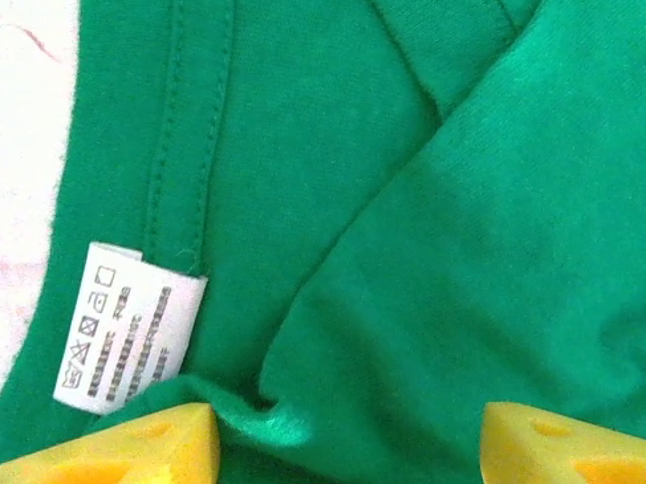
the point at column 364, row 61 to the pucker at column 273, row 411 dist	3 in
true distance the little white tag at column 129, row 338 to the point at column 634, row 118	4 in
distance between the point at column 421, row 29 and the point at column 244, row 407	3 in
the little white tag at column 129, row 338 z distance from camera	4 in
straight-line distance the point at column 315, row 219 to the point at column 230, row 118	1 in
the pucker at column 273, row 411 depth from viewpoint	4 in
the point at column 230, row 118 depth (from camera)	4 in
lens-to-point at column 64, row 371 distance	4 in
